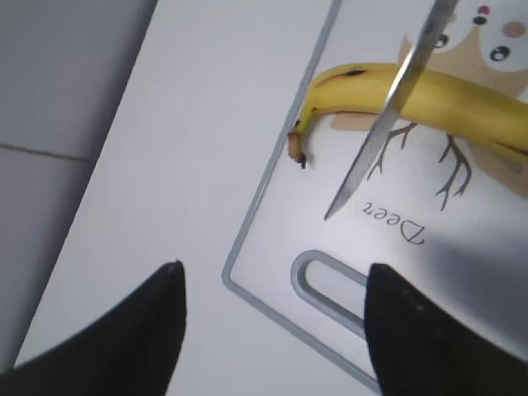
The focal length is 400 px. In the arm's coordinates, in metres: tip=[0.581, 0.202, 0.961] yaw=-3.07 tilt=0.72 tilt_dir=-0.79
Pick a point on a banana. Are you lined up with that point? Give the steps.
Banana: at (472, 111)
Going straight down, the gripper lands at: (404, 273)
Gap right in the picture ≈ 0.050 m
Gap up in the picture ≈ 0.098 m
Picture right, in the arm's axes = (cos(yaw), sin(yaw)) = (cos(-3.07), sin(-3.07)) = (-0.997, -0.072)
Picture up, in the arm's axes = (-sin(yaw), cos(yaw)) = (0.072, -0.997)
Move = gap right × picture right + gap up × picture up = 0.050 × (-0.997, -0.072) + 0.098 × (0.072, -0.997) = (-0.043, -0.101) m
New position = tip + move = (0.581, 0.202) + (-0.043, -0.101) = (0.538, 0.101) m
Length of the move = √((-0.043)² + (-0.101)²) = 0.110 m
Lined up (within 0.02 m)? 0.110 ≥ 0.02, so no
